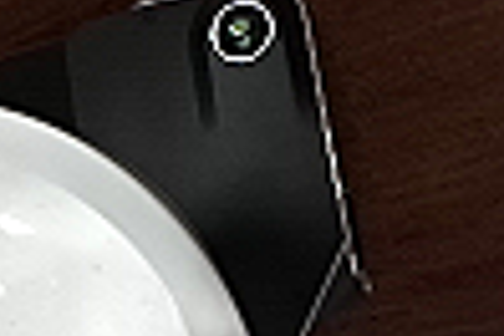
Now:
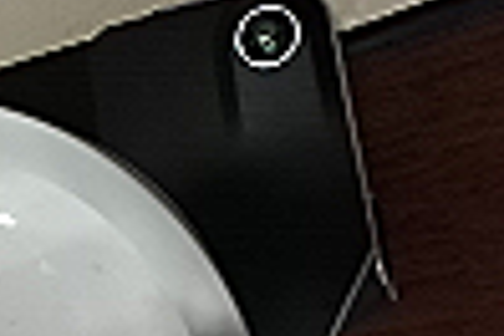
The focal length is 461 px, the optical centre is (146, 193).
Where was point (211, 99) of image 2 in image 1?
[187, 94]
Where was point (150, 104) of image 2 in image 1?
[127, 99]
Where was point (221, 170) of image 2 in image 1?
[197, 164]
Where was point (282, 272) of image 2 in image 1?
[257, 263]
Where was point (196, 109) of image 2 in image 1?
[172, 104]
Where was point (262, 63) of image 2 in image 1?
[236, 58]
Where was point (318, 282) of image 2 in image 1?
[292, 273]
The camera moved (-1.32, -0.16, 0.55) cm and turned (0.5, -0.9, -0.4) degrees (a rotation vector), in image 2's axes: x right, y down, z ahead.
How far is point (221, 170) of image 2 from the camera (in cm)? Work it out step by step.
Match in image 1: (197, 164)
Lens distortion: small
With the camera's turn undone = (197, 164) rotated by (-0.5, 0.9, 0.4) degrees = (205, 168)
Parallax in x = 205 - 221 = -16 px
Pixels from centre = 205 - 146 = 59 px
Depth = (focal length * move right - pixels from centre * move ahead) / parallax = (461 * (-1.32) - 59 * 0.55) / (-16) = (-608.52 - 32.45) / (-16) = -640.97 / (-16) = 40.1 cm
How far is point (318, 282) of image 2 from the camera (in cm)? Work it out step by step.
Match in image 1: (292, 273)
Lens distortion: small
With the camera's turn undone = (292, 273) rotated by (-0.5, 0.9, 0.4) degrees = (300, 279)
Parallax in x = 300 - 318 = -18 px
Pixels from centre = 300 - 146 = 154 px
Depth = (focal length * move right - pixels from centre * move ahead) / parallax = (461 * (-1.32) - 154 * 0.55) / (-18) = (-608.52 - 84.7) / (-18) = -693.22 / (-18) = 38.5 cm
